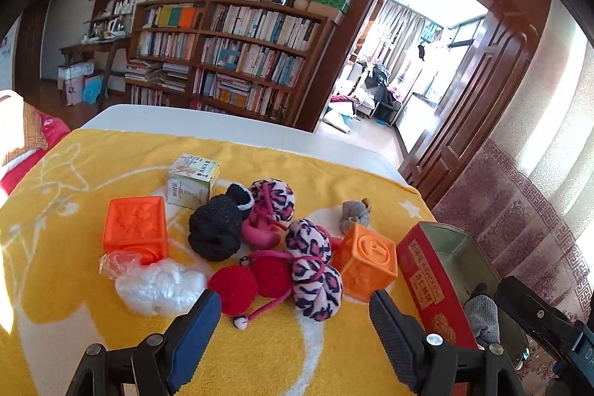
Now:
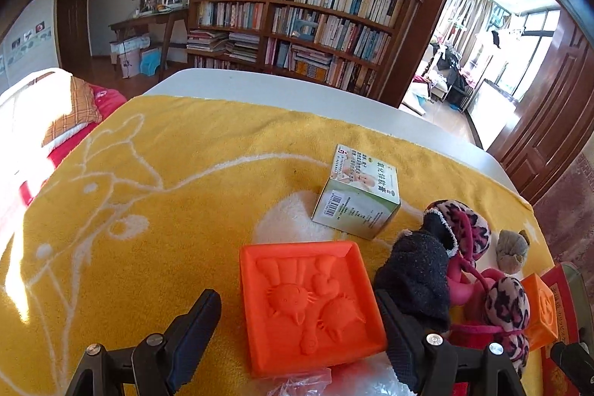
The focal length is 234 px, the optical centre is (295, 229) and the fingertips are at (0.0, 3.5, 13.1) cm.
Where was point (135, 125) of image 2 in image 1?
[75, 152]
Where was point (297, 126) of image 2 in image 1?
[176, 147]
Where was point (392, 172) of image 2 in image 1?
[214, 165]
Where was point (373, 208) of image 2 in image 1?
[195, 187]
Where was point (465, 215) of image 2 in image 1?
[266, 184]
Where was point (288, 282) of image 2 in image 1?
[127, 213]
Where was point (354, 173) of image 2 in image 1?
[183, 168]
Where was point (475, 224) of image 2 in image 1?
[273, 188]
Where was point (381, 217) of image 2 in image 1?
[203, 193]
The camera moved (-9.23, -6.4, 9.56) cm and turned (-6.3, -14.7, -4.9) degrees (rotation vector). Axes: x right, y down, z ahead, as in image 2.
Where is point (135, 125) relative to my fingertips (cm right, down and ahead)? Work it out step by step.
Same point in image 1: (75, 152)
Lens distortion: too large to triangulate
Depth by eye ≈ 21.2 cm
Right of the camera ≈ -19.1 cm
Down from the camera ≈ -12.4 cm
From the fingertips = (right, down, depth) - fingertips = (-19.1, -12.4, 21.2) - (0.0, 3.5, 13.1) = (-19.1, -15.9, 8.1) cm
Would the fingertips close on that exact spot? no
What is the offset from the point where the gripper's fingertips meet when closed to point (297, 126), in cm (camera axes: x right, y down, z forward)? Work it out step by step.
Same point in image 1: (176, 147)
Lens distortion: too large to triangulate
Depth by eye ≈ 25.5 cm
Right of the camera ≈ 0.2 cm
Down from the camera ≈ -12.0 cm
From the fingertips = (right, down, depth) - fingertips = (0.2, -12.0, 25.5) - (0.0, 3.5, 13.1) = (0.2, -15.5, 12.4) cm
Would the fingertips close on that exact spot? no
